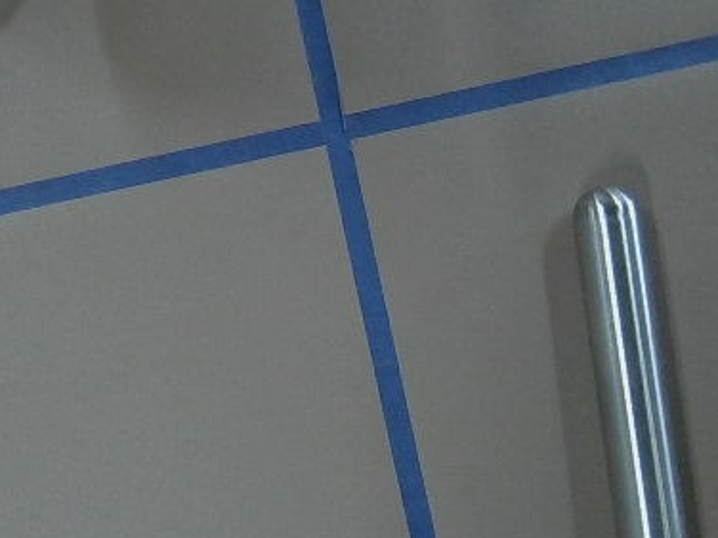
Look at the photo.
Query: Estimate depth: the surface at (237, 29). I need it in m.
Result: Roughly 0.349m.
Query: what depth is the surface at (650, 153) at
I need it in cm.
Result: 35.8cm.
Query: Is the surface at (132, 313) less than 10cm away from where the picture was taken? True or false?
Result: false
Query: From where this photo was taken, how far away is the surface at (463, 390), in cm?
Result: Its depth is about 35.0cm.
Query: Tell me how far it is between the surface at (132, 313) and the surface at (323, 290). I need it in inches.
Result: roughly 3.0in
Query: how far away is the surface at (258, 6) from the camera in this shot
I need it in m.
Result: Close to 0.350m.
